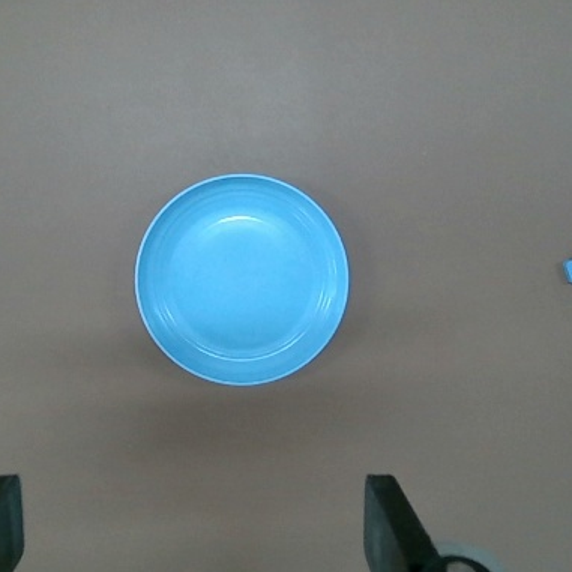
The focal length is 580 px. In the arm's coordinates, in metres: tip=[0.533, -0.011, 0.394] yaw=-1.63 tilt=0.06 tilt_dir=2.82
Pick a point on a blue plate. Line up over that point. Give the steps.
Blue plate: pixel (242, 279)
Where the gripper would land: (227, 272)
Gap right in the image ≈ 0.014 m
Gap up in the image ≈ -0.007 m
Image right, in the arm's axes = (cos(yaw), sin(yaw)) = (cos(-1.63), sin(-1.63)) = (-0.059, -0.998)
Image up, in the arm's axes = (-sin(yaw), cos(yaw)) = (0.998, -0.059)
Move = gap right × image right + gap up × image up = 0.014 × (-0.059, -0.998) + (-0.007) × (0.998, -0.059) = (-0.008, -0.014) m
Target = tip + move = (0.533, -0.011) + (-0.008, -0.014) = (0.525, -0.025) m
Distance to move = √((-0.008)² + (-0.014)²) = 0.016 m
Already lined up (within 0.02 m)? 0.016 < 0.02, so yes
